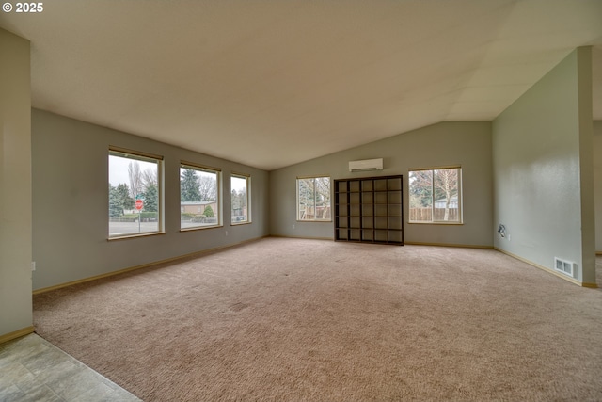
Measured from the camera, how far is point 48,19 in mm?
1809

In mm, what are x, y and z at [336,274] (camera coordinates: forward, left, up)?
(3639, -555, -1154)

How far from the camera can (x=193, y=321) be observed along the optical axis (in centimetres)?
217

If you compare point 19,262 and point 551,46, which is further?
point 551,46

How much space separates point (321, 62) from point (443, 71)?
6.62 feet

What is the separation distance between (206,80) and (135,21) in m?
0.92

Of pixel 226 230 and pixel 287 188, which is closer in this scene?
pixel 226 230

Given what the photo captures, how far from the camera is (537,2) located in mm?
2332

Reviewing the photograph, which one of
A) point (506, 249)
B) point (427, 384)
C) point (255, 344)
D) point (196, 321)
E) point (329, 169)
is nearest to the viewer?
point (427, 384)

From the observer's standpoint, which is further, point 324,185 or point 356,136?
point 324,185

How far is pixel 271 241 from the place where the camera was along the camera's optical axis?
689 centimetres

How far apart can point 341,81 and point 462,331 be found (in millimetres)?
3169

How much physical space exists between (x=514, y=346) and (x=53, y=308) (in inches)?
171

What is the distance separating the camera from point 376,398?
4.19 ft

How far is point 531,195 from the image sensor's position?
404cm

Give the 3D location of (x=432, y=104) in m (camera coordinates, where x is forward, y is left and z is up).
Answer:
(4.62, -2.62, 1.94)

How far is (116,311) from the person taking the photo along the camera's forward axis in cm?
241

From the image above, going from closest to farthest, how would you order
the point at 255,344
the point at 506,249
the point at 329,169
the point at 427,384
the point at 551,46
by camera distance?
the point at 427,384, the point at 255,344, the point at 551,46, the point at 506,249, the point at 329,169

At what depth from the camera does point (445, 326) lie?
80.6 inches

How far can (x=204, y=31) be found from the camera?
80.9 inches

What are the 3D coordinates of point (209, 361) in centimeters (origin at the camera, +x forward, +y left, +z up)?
(161, 64, -112)

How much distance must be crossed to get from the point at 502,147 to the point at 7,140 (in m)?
7.56

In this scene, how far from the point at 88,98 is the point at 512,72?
6.03m
